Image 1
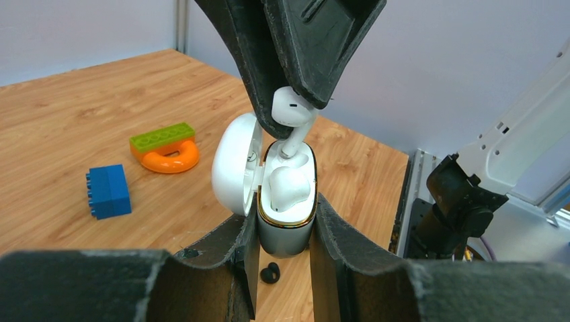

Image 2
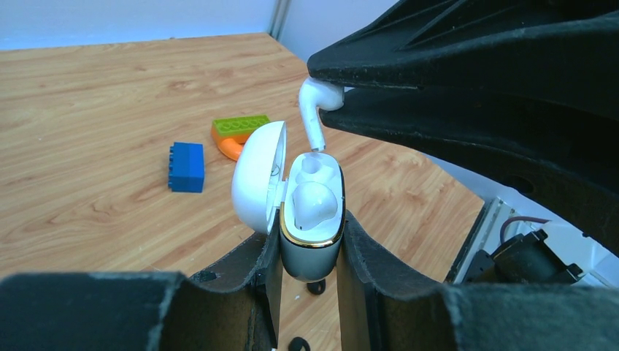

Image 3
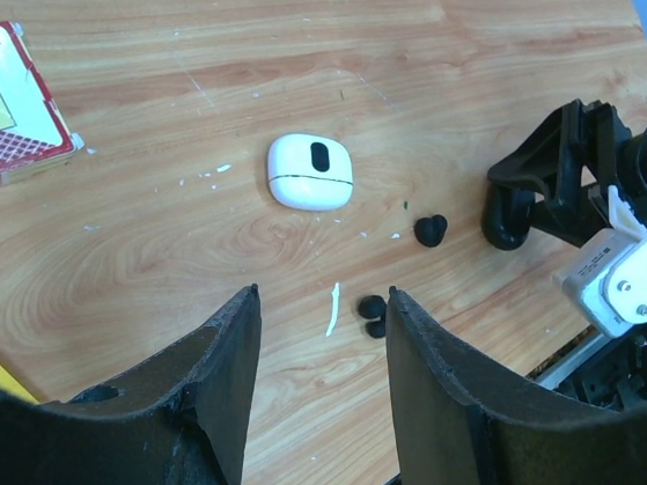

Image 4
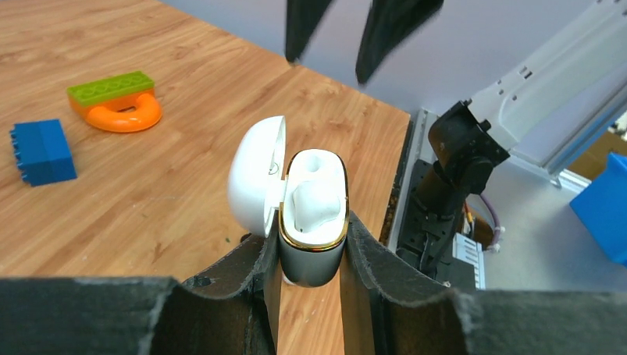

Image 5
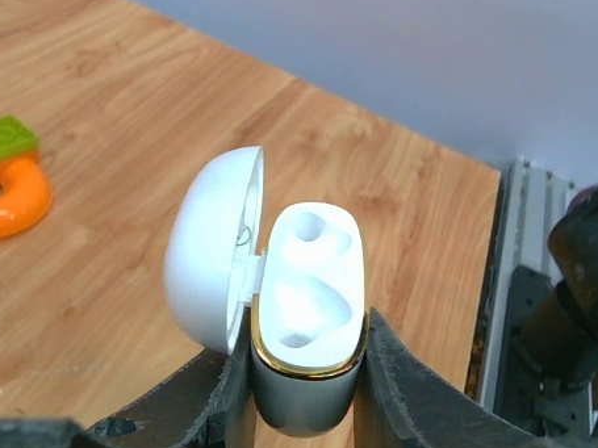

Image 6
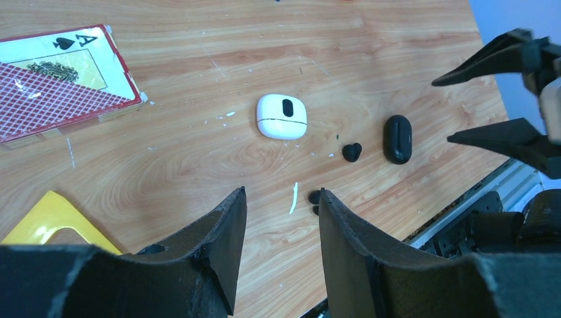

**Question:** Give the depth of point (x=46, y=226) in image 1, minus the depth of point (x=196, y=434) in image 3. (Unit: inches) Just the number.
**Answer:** 10.2

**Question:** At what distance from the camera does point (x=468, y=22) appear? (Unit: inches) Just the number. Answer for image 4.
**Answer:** 24.1

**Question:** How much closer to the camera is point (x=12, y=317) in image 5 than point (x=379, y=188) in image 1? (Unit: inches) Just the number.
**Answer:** 8.1

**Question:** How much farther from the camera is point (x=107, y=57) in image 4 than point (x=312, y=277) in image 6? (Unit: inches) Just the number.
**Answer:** 9.1

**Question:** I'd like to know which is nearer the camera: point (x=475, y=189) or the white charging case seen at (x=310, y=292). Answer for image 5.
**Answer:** white charging case seen at (x=310, y=292)

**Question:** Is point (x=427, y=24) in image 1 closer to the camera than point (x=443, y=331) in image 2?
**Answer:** No

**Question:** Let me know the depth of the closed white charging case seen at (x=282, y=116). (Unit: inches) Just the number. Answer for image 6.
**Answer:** 11.0

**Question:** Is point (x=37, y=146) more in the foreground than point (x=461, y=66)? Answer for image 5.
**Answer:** Yes

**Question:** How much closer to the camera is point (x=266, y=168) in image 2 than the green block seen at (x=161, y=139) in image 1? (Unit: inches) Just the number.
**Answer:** 14.0

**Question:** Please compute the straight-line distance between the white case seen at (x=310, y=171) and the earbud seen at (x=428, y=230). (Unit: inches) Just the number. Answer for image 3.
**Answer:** 4.0

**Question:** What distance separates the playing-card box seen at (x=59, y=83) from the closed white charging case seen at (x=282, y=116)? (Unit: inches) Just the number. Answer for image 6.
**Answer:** 6.9

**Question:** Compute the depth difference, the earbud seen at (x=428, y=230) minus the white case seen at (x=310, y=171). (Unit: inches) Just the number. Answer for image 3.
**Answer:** 2.2

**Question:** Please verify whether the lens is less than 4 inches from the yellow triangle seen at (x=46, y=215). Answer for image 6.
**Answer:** No

